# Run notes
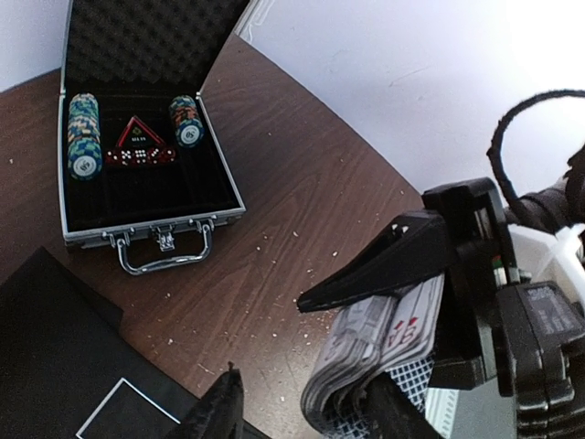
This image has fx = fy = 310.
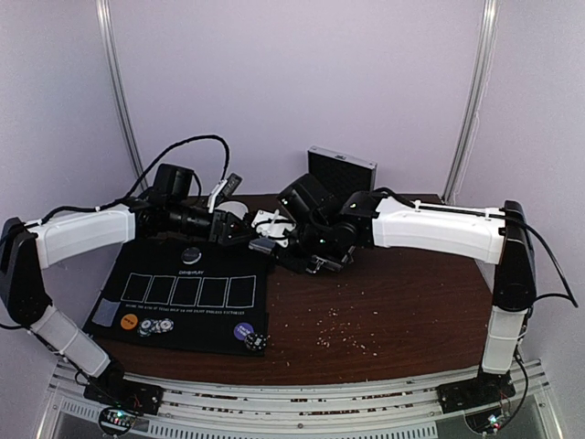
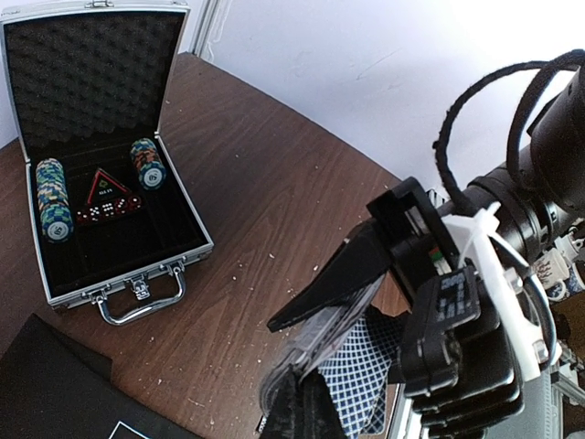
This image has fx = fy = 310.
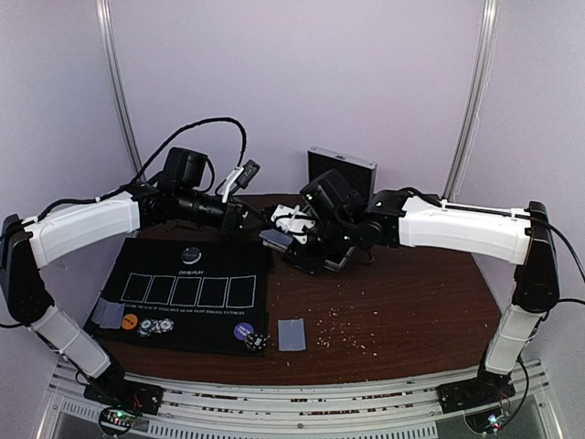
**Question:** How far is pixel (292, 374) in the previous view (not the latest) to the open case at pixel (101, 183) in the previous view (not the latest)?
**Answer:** approx. 15.5 inches

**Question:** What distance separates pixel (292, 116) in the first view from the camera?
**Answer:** approx. 22.9 inches

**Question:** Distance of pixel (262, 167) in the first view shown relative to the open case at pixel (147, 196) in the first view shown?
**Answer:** approx. 7.6 inches

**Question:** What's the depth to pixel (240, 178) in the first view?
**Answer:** approx. 16.6 inches

